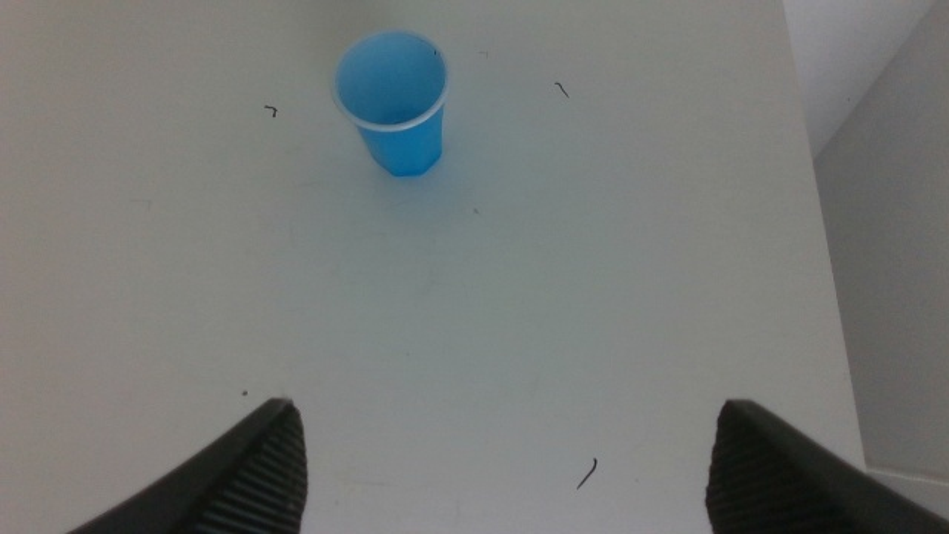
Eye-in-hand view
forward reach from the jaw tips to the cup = 0.364 metres
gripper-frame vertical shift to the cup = Up by 0.027 metres
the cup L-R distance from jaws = Left by 0.065 metres
